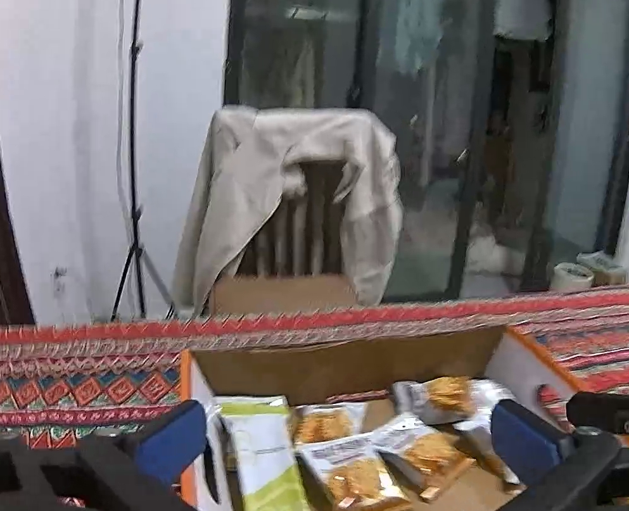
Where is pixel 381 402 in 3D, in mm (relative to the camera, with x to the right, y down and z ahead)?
(63, 140, 436)

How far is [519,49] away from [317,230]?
2453mm

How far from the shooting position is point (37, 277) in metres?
1.21

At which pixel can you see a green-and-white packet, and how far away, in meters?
(268, 469), 0.313 meters

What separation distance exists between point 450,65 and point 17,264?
2142 mm

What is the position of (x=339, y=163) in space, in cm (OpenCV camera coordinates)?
(6.4, -23.8, 121.5)

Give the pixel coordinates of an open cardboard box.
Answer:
[534,368]

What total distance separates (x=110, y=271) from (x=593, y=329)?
169.0 cm

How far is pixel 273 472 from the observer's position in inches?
12.25

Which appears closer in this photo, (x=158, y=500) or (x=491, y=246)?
(x=158, y=500)

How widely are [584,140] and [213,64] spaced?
1.92 m

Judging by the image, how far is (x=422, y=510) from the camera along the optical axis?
0.31 m

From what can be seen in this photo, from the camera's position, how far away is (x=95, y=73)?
152.7 centimetres

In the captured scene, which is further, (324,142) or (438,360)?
(324,142)

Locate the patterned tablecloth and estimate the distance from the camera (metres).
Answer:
(6, 393), 0.400 metres

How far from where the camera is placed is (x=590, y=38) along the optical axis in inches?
79.72

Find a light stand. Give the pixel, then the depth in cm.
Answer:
(132, 120), 140.8 cm

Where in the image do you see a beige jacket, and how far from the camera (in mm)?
(291, 184), 1205 mm

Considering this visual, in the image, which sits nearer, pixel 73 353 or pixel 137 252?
pixel 73 353

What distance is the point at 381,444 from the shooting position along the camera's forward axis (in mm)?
355

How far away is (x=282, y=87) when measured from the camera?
75.62 inches

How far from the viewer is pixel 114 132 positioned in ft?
5.32
